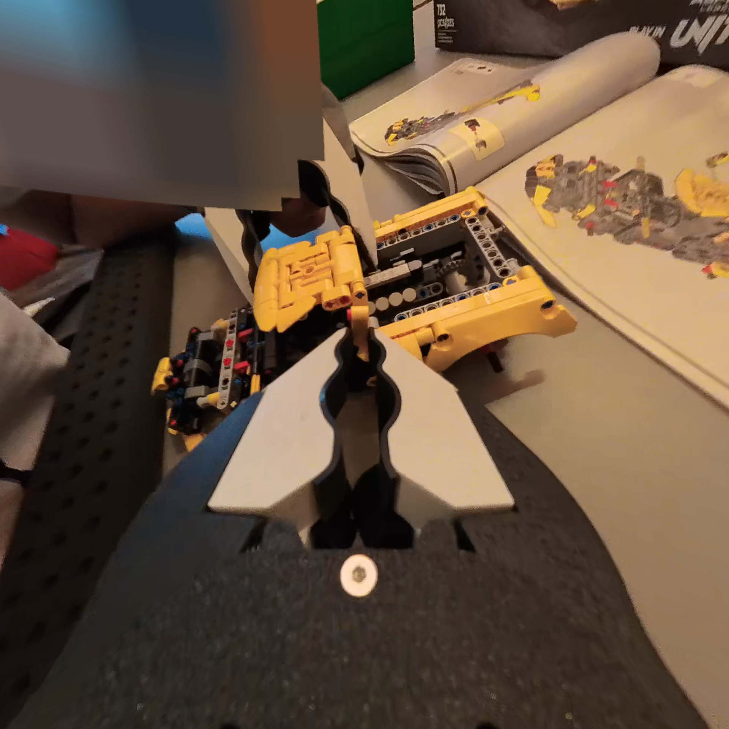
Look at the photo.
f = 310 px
Next, the distance between the spot at pixel column 400, row 583 and the spot at pixel column 241, row 636. Report lengths in inches. Digits only.

0.9

Determine the distance from the spot at pixel column 351, row 479 to the spot at pixel column 264, row 543. Report lengths in inches. Digits only.

4.6

need distance the spot at pixel column 237, row 377 to the spot at pixel column 650, row 507
Report lengths in inches. Digits only.

8.6

Distance of the spot at pixel column 650, row 507 from the lens (inches)? Digits only.

4.9

Please tell me whether the spot at pixel column 351, row 479 or the spot at pixel column 379, row 381 is farther from the camera.

spot at pixel column 351, row 479

What distance separates the spot at pixel column 264, row 543 from the camera (inches)? Digits only.

2.3

Tell me if the spot at pixel column 400, row 583 is beyond 1.3 inches from the camera.

yes

